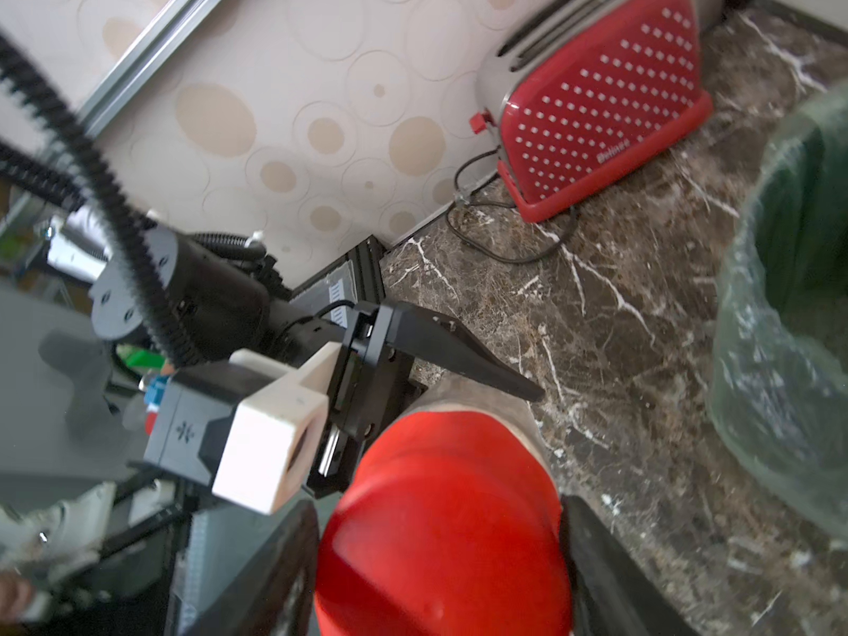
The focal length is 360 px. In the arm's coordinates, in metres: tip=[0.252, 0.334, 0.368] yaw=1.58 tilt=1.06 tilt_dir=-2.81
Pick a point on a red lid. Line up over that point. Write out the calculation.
Red lid: pixel (444, 523)
Spot straight below the gripper: (441, 518)
Gap right in the picture ≈ 0.009 m
Gap up in the picture ≈ -0.001 m
Picture right, in the arm's axes = (cos(yaw), sin(yaw)) = (cos(1.58), sin(1.58)) = (-0.009, 1.000)
Picture up, in the arm's axes = (-sin(yaw), cos(yaw)) = (-1.000, -0.009)
Move = gap right × picture right + gap up × picture up = 0.009 × (-0.009, 1.000) + (-0.001) × (-1.000, -0.009) = (0.001, 0.009) m
Target = tip + move = (0.252, 0.334) + (0.001, 0.009) = (0.253, 0.343) m
Length of the move = √(0.001² + 0.009²) = 0.009 m
Lined up already (within 0.02 m)? 0.009 < 0.02, so yes
